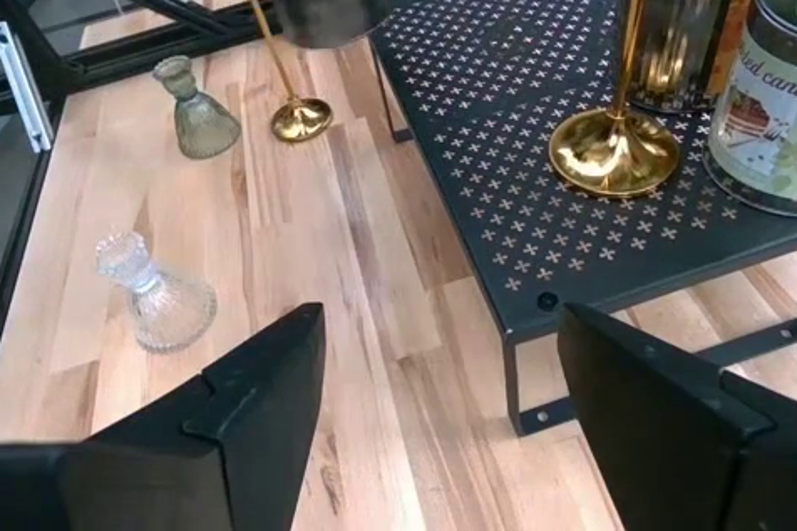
The horizontal and vertical correction to target the brass stick at pixel (630, 54) is 97 mm right and 45 mm up.
The approach depth from the fingertips to the brass stick at pixel (630, 54) is about 172 mm.
